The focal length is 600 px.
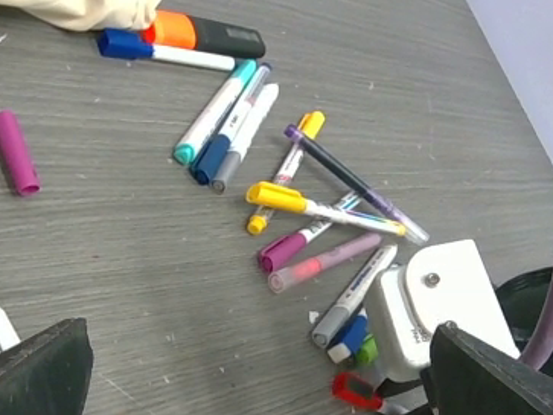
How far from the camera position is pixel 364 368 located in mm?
379

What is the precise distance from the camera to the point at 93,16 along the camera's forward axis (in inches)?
14.06

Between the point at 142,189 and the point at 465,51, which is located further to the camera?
the point at 465,51

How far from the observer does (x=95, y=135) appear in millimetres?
340

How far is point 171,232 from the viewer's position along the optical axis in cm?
33.9

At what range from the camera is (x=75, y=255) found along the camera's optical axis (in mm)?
295

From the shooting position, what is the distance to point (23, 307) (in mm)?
265

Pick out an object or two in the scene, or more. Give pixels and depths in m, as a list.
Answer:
- black marker [200,32]: 0.420 m

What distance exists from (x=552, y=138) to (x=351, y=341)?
0.575 m

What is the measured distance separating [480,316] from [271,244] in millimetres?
176

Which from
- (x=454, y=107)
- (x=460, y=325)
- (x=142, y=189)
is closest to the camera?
(x=460, y=325)

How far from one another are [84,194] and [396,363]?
0.186 m

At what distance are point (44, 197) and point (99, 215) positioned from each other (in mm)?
29

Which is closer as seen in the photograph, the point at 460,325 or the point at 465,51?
the point at 460,325

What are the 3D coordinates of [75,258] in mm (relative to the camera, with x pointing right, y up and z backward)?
(-100, -26, -294)

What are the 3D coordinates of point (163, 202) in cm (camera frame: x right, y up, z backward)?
(-6.5, 0.3, -34.6)

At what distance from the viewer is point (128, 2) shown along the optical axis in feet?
1.200

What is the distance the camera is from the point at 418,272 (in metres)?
0.228
